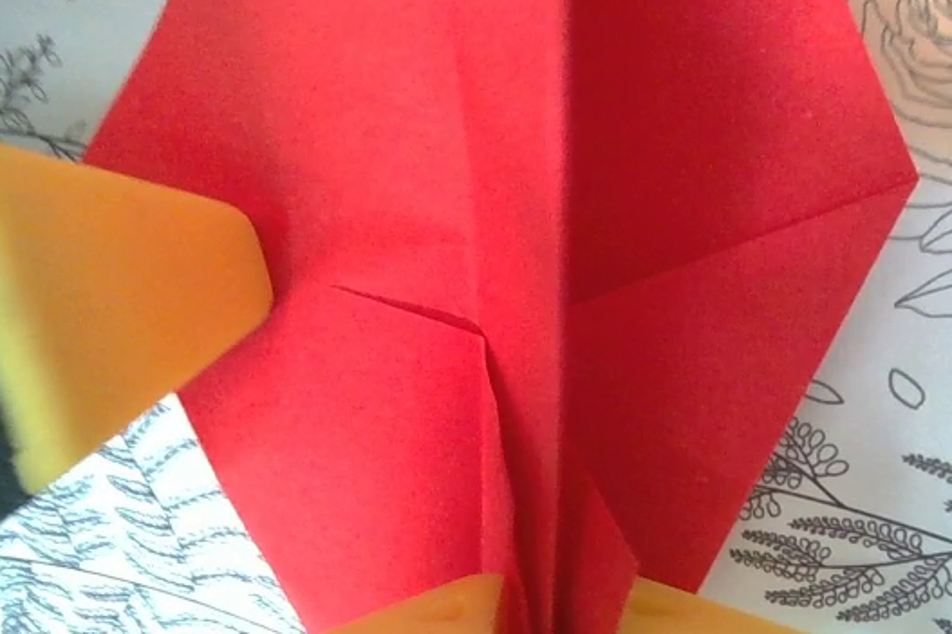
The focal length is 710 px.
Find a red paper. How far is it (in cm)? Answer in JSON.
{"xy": [575, 181], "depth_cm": 8.8}
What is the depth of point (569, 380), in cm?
9.2
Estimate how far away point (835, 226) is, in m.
0.085
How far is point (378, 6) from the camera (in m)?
0.091
